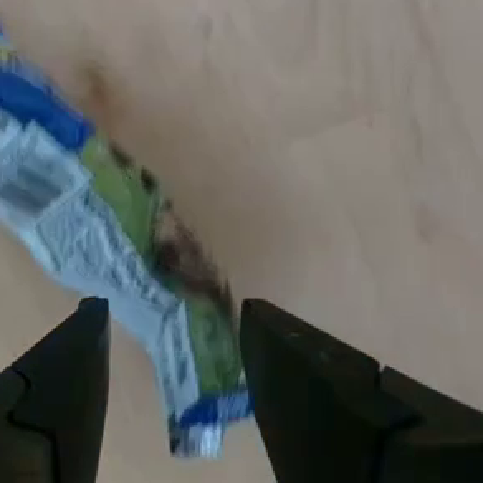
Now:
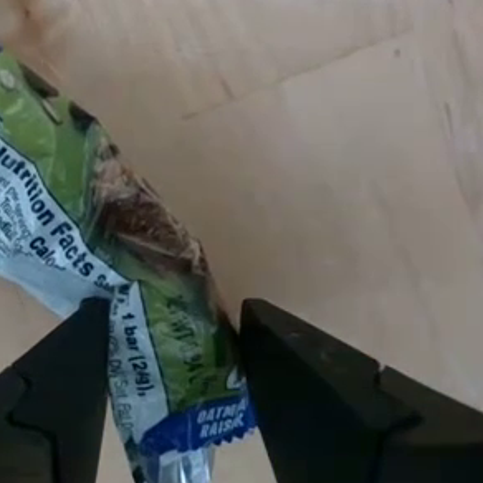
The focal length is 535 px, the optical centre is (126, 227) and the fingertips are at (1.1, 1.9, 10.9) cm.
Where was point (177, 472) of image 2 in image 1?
[200, 441]
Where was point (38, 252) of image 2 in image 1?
[110, 274]
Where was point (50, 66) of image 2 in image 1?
[114, 125]
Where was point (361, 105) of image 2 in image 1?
[343, 159]
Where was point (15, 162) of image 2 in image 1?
[98, 208]
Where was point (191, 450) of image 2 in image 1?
[211, 424]
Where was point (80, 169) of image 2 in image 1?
[145, 216]
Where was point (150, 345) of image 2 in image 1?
[190, 347]
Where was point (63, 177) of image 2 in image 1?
[133, 221]
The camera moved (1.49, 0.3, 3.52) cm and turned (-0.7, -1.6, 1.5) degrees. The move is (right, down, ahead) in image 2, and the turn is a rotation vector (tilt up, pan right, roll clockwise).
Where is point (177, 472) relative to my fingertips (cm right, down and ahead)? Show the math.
Same point in image 1: (200, 441)
Lens distortion: small
With the camera's turn undone = (200, 441) rotated by (0.7, 1.6, -1.5) degrees = (220, 432)
Shift in x = 220 − 177 = 43 px
Pixels from centre = 220 − 126 = 94 px
Depth = (focal length × move right − pixels from centre × move ahead) ÷ shift = (535 × 1.49 − 94 × 3.52) ÷ 43 = (797.15 − 330.88) ÷ 43 = 466.27 ÷ 43 = 10.8 cm
Right of the camera = (x − centre x) × depth ÷ focal length = (177 − 126) × 10.8 ÷ 535 = 1.0 cm
Down from the camera = (y − centre y) × depth ÷ focal length = (472 − 227) × 10.8 ÷ 535 = 4.9 cm
From the fingertips = (right, down, depth) − fingertips = (1.0, 4.9, 10.8) − (1.1, 1.9, 10.9) = (-0.1, 3.0, -0.1) cm
Between the fingers? no
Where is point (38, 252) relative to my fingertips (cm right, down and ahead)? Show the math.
Same point in image 1: (110, 274)
Lens distortion: small
With the camera's turn undone = (110, 274) rotated by (0.7, 1.6, -1.5) degrees = (126, 268)
Shift in x = 126 − 38 = 88 px
Pixels from centre = 126 − 126 = 0 px
Depth = (focal length × move right − pixels from centre × move ahead) ÷ shift = (535 × 1.49 − 0 × 3.52) ÷ 88 = (797.15 − 0) ÷ 88 = 797.15 ÷ 88 = 9.1 cm
Right of the camera = (x − centre x) × depth ÷ focal length = (38 − 126) × 9.1 ÷ 535 = -1.5 cm
Down from the camera = (y − centre y) × depth ÷ focal length = (252 − 227) × 9.1 ÷ 535 = 0.4 cm
From the fingertips = (right, down, depth) − fingertips = (-1.5, 0.4, 9.1) − (1.1, 1.9, 10.9) = (-2.6, -1.5, -1.8) cm
Between the fingers? no
